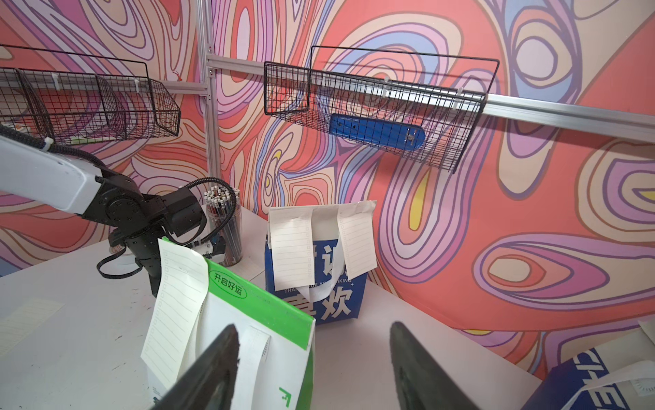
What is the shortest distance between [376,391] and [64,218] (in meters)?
0.85

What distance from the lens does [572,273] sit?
1.344ft

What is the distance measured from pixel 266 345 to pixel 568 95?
0.54 m

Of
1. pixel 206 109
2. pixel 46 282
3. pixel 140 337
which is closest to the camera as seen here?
pixel 140 337

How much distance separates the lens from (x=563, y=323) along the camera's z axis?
43.5 centimetres

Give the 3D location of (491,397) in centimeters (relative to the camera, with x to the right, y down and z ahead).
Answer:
(32.4, 33.2, 42.3)

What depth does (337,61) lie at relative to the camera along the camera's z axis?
0.55 metres

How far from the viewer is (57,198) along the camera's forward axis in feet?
0.98

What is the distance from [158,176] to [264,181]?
0.34m

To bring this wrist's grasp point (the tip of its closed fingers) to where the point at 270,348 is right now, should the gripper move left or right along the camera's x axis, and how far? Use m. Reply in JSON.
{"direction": "left", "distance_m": 0.046}

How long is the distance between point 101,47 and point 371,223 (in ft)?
2.47

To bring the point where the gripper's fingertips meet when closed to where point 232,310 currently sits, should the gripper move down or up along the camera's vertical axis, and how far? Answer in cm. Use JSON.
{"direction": "down", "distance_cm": 5.2}

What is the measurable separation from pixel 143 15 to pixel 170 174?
41.5 centimetres

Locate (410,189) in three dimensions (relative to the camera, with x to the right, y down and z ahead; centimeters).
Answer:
(22.3, -3.4, 54.1)

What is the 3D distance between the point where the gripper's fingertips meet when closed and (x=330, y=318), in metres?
0.42

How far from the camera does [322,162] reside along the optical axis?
0.66 metres

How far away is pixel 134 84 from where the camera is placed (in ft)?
2.01

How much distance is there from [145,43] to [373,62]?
2.024 feet

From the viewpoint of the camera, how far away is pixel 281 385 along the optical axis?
22.6cm

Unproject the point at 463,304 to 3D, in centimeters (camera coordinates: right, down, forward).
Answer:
(34.1, 21.6, 53.2)

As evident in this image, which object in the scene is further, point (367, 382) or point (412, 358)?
point (367, 382)

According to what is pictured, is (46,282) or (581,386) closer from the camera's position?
(581,386)

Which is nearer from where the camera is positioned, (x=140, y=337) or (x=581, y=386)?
(x=581, y=386)

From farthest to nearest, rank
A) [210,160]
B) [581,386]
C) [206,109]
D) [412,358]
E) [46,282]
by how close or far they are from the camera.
1. [210,160]
2. [206,109]
3. [46,282]
4. [581,386]
5. [412,358]

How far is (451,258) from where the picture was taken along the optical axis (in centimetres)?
52.4

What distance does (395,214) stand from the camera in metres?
0.58

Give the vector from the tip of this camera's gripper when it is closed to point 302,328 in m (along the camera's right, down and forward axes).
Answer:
(-0.014, 0.055, 0.116)
